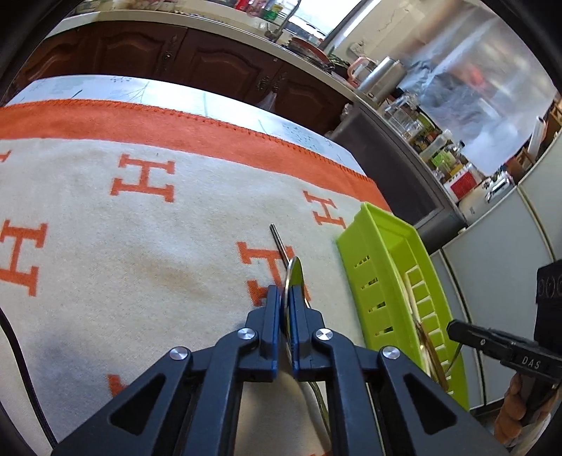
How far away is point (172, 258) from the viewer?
0.369ft

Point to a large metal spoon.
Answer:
(294,277)

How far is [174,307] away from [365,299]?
14.0cm

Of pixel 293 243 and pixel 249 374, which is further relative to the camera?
pixel 293 243

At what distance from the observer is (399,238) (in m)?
0.240

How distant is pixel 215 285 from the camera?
0.388 feet

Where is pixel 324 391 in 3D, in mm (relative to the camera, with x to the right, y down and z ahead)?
(29, 99, 111)

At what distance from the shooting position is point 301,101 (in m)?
0.755

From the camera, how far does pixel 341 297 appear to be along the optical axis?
0.167 meters

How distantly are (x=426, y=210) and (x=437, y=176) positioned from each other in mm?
236

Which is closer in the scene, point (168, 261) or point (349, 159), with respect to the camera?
point (168, 261)

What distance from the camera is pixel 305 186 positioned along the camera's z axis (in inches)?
9.16

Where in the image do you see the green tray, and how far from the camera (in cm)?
(390,259), 14.6 cm

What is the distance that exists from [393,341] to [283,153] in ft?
0.753

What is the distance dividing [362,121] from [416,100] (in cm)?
33.3

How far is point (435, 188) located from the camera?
512mm

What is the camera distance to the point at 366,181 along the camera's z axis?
1.215 ft

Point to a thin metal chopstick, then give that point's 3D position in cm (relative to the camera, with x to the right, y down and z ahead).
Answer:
(279, 242), at (0.0, 0.3, 16.3)

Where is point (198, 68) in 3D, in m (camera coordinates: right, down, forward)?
(-0.275, -0.577, 0.524)

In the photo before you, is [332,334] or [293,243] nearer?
[332,334]
